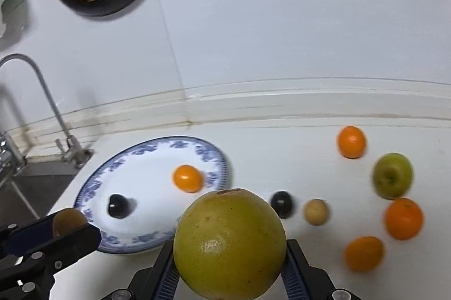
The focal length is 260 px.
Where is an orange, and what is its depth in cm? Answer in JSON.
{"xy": [403, 219], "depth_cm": 20.0}
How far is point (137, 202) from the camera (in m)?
0.320
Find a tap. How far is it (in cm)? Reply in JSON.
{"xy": [75, 153], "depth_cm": 44.5}
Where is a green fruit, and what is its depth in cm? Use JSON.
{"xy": [230, 238], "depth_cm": 9.0}
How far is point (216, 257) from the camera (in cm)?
8.9
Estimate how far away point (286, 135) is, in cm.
38.2
